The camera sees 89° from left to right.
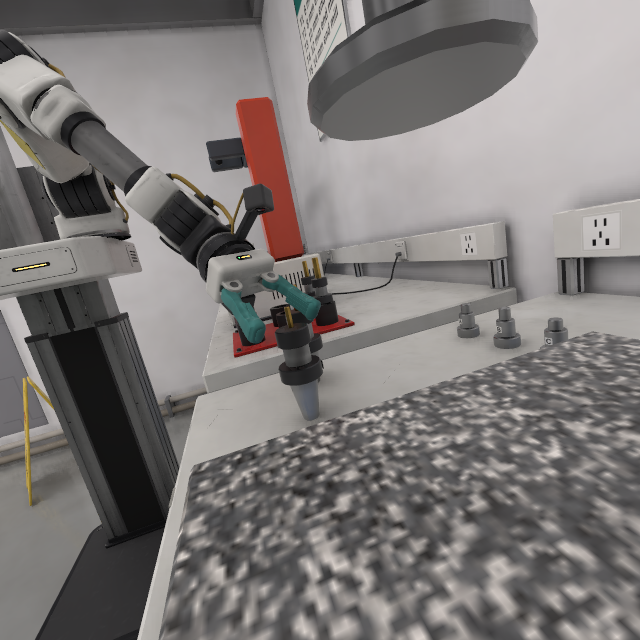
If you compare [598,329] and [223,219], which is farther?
[223,219]

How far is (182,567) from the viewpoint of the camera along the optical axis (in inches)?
5.36

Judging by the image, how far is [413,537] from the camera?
5.04 inches

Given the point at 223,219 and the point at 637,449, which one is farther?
the point at 223,219

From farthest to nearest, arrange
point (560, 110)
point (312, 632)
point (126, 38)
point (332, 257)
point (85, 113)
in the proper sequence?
point (126, 38) > point (332, 257) > point (560, 110) > point (85, 113) > point (312, 632)

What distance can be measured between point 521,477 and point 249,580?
122 mm

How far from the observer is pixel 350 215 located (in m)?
1.581

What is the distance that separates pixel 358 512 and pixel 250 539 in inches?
1.92

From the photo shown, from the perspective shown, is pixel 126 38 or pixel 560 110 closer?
pixel 560 110

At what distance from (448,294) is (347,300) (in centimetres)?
31.3

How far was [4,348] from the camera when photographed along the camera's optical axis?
6.977 feet

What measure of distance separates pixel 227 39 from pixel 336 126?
9.561 ft

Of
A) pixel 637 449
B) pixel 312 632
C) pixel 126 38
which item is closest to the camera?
pixel 312 632

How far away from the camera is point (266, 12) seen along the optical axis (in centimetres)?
205.1

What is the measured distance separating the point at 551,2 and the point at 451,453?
77.3 centimetres

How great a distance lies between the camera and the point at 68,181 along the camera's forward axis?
2.096 feet

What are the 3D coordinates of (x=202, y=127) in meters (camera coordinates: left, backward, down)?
(0.805, -2.235, -1.319)

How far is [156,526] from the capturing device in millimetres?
1005

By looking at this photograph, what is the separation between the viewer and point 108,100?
6.800 feet

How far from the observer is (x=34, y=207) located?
31.67 inches

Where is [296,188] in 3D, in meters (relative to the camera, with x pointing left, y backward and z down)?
(0.175, -2.428, -0.979)

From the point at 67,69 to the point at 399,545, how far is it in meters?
2.931

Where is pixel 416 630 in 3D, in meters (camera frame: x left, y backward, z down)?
(-0.029, -0.098, 0.094)
